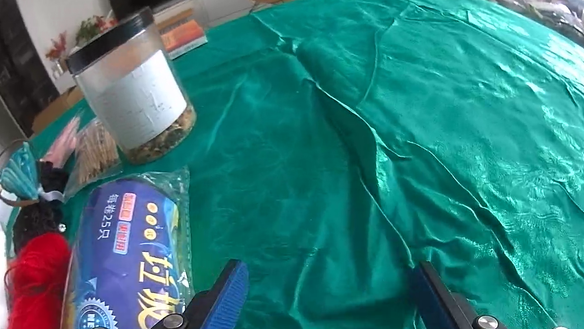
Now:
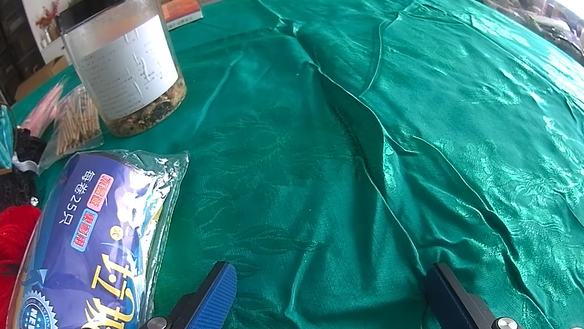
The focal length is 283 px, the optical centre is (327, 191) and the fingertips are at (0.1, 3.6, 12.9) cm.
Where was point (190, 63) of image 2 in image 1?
[198, 89]
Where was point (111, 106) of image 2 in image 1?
[127, 137]
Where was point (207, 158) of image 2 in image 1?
[218, 178]
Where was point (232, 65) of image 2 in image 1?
[237, 88]
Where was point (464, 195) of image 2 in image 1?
[456, 194]
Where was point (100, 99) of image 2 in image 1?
[116, 131]
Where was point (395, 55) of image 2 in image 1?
[390, 62]
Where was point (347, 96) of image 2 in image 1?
[342, 109]
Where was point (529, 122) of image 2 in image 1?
[526, 113]
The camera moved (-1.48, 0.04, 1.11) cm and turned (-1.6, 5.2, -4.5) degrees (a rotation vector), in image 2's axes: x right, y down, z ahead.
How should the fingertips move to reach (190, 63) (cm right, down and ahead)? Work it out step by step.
In image 1: (198, 89)
Lens distortion: too large to triangulate
Depth ~ 24.0 cm
Right of the camera ~ -13.8 cm
Down from the camera ~ -12.8 cm
Offset = (right, down, depth) - fingertips = (-13.8, -12.8, 24.0) - (0.1, 3.6, 12.9) = (-13.9, -16.4, 11.1) cm
If I closed now, would that point be between the fingertips? no
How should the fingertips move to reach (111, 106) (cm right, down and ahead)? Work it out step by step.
In image 1: (127, 137)
Lens distortion: too large to triangulate
Depth ~ 15.4 cm
Right of the camera ~ -15.7 cm
Down from the camera ~ -6.1 cm
Offset = (right, down, depth) - fingertips = (-15.7, -6.1, 15.4) - (0.1, 3.6, 12.9) = (-15.8, -9.7, 2.5) cm
If I closed now, would that point be between the fingertips? no
